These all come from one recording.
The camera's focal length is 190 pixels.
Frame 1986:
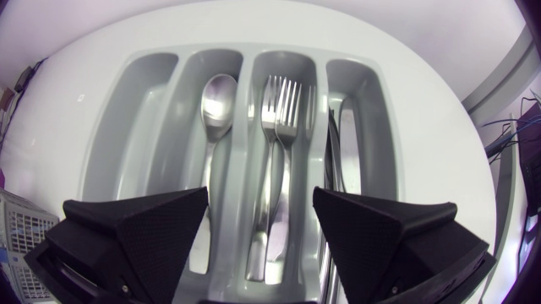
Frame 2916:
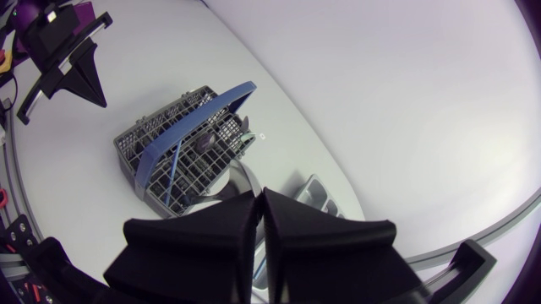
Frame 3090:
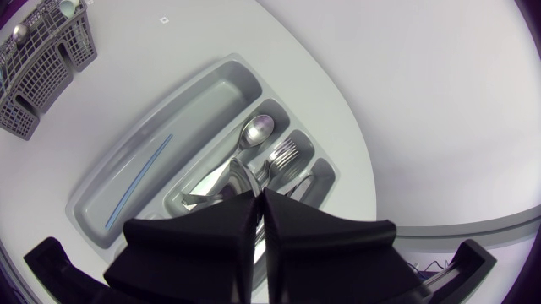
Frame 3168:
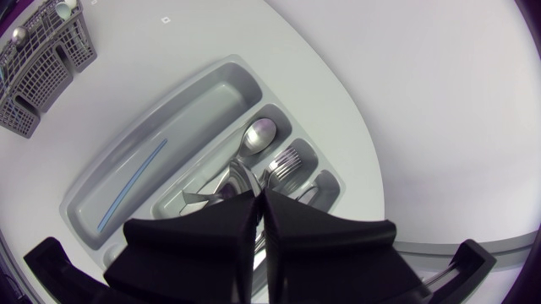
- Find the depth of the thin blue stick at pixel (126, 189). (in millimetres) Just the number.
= 209
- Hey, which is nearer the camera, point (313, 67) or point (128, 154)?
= point (128, 154)
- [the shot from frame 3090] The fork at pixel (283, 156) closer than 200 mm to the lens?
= No.
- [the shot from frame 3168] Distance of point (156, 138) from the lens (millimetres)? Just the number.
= 247
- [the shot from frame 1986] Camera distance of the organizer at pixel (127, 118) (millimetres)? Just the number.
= 182
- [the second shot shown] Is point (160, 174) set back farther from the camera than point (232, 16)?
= No.
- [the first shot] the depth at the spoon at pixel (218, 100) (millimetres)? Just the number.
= 182
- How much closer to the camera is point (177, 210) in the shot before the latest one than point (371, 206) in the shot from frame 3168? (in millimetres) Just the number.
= 162
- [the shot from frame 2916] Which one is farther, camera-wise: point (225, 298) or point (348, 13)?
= point (348, 13)
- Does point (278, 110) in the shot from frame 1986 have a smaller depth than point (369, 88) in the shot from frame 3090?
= Yes.
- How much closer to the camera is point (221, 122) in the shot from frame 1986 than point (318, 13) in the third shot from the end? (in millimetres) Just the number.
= 369
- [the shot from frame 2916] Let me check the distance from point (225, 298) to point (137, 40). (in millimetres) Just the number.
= 653
